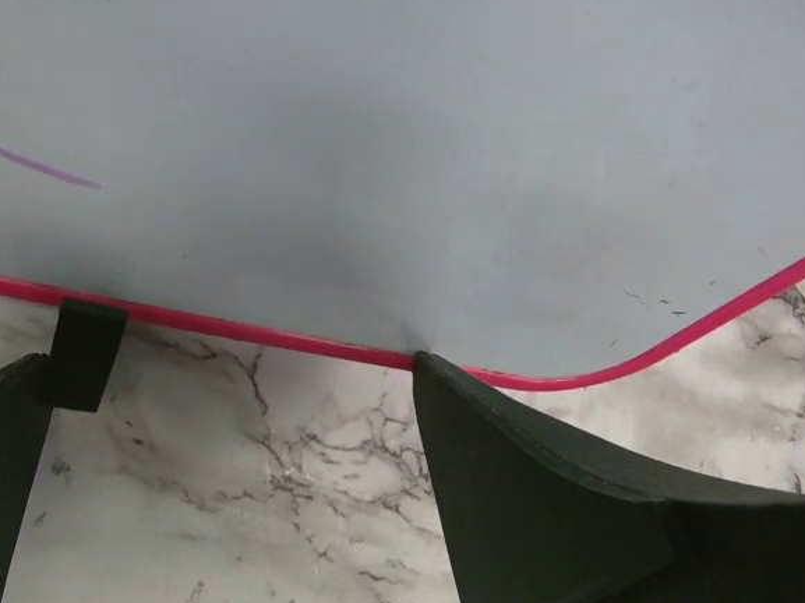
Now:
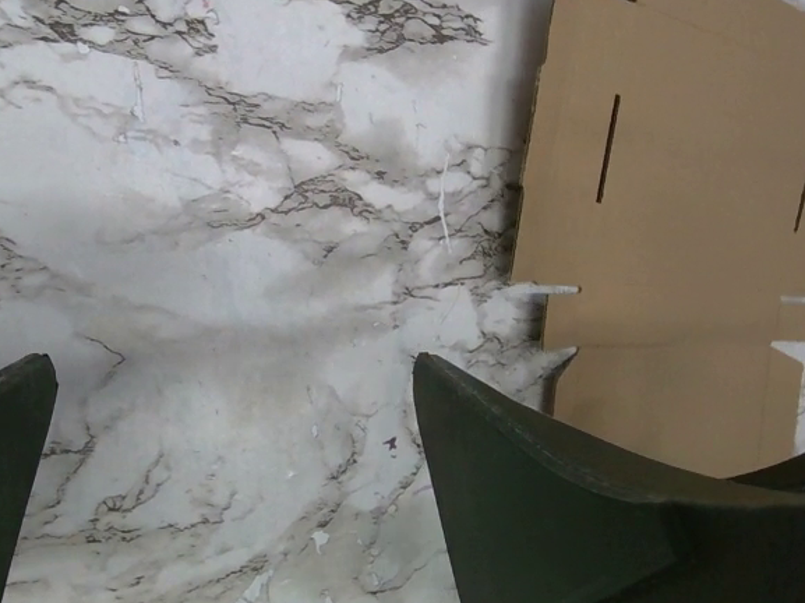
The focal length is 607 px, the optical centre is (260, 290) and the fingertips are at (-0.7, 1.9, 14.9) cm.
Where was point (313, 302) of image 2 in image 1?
[733, 382]
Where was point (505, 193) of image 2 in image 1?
out of view
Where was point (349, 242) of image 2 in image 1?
[781, 338]
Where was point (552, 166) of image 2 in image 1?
out of view
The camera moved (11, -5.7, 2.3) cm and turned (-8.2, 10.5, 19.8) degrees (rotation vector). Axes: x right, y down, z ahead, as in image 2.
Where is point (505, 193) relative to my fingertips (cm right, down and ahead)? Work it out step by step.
In image 1: out of view, so can't triangulate
Estimated depth ≈ 26.0 cm
Right of the camera = (x − centre x) × depth / focal length = (505 − 260) × 26.0 / 607 = 10.5 cm
Down from the camera = (y − centre y) × depth / focal length = (193 − 290) × 26.0 / 607 = -4.2 cm
From the fingertips = (right, down, depth) − fingertips = (10.5, -4.2, 26.0) − (-0.7, 1.9, 14.9) = (11.2, -6.1, 11.1) cm
Is that point where the fingertips would close? no
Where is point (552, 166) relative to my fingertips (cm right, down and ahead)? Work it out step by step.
In image 1: out of view, so can't triangulate
Estimated depth ≈ 25.7 cm
Right of the camera = (x − centre x) × depth / focal length = (552 − 260) × 25.7 / 607 = 12.4 cm
Down from the camera = (y − centre y) × depth / focal length = (166 − 290) × 25.7 / 607 = -5.3 cm
From the fingertips = (right, down, depth) − fingertips = (12.4, -5.3, 25.7) − (-0.7, 1.9, 14.9) = (13.1, -7.2, 10.8) cm
Is that point where the fingertips would close? no
